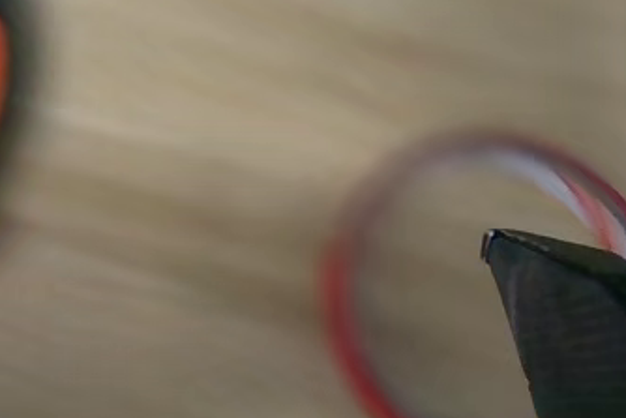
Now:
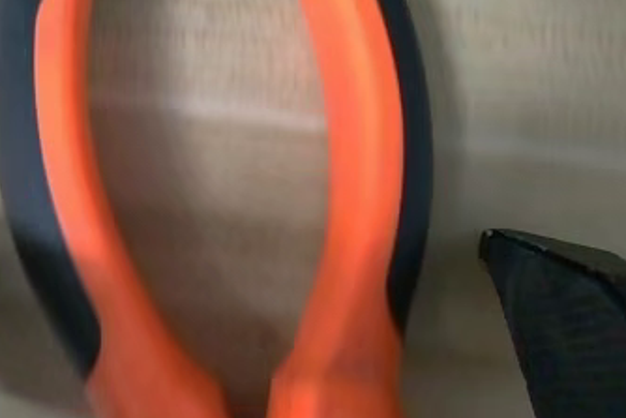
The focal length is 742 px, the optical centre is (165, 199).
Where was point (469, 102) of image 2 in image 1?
[52, 95]
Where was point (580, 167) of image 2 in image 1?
[111, 138]
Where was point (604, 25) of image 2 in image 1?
[143, 64]
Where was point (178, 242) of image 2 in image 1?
out of view
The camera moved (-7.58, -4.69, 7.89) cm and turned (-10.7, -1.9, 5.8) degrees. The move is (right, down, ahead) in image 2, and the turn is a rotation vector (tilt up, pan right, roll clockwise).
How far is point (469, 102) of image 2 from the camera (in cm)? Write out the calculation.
Match in image 1: (52, 95)
Lens distortion: small
Corrected for the turn = (52, 95) rotated by (10.7, 1.9, -5.8) degrees = (55, -39)
Shift in x = 55 - 469 = -414 px
Pixels from centre = 55 - 165 = -110 px
Depth = (focal length * move right - pixels from centre * move ahead) / shift = (742 * (-7.58) - (-110) * 7.89) / (-414) = (-5624.36 - (-867.9)) / (-414) = -4756.46 / (-414) = 11.5 cm
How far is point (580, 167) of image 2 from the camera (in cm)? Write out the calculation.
Match in image 1: (111, 138)
Lens distortion: small
Corrected for the turn = (111, 138) rotated by (10.7, 1.9, -5.8) degrees = (121, 0)
Shift in x = 121 - 580 = -459 px
Pixels from centre = 121 - 165 = -44 px
Depth = (focal length * move right - pixels from centre * move ahead) / shift = (742 * (-7.58) - (-44) * 7.89) / (-459) = (-5624.36 - (-347.16)) / (-459) = -5277.2 / (-459) = 11.5 cm
